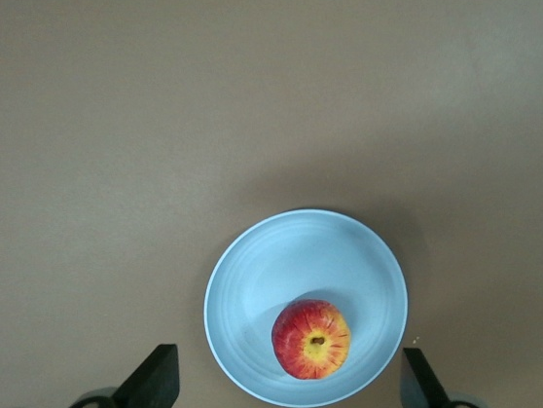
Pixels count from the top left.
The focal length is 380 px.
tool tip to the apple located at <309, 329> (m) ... 0.166
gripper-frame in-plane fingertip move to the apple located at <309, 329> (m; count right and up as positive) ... 0.006, -0.041
